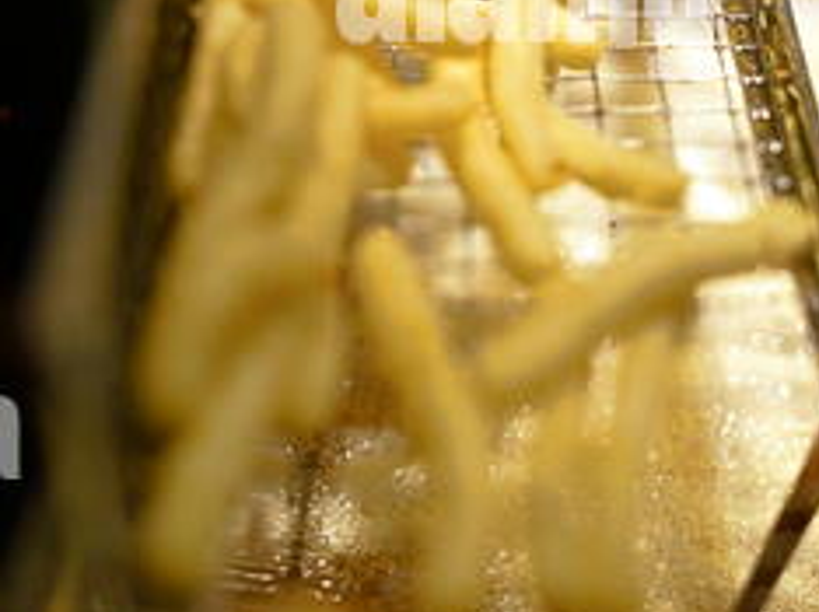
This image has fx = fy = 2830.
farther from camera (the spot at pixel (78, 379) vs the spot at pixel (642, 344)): the spot at pixel (642, 344)
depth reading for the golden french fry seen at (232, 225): 23.4 inches
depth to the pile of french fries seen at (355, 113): 24.8 inches
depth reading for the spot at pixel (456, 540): 22.9 inches
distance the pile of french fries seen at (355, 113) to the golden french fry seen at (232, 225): 1.9 inches
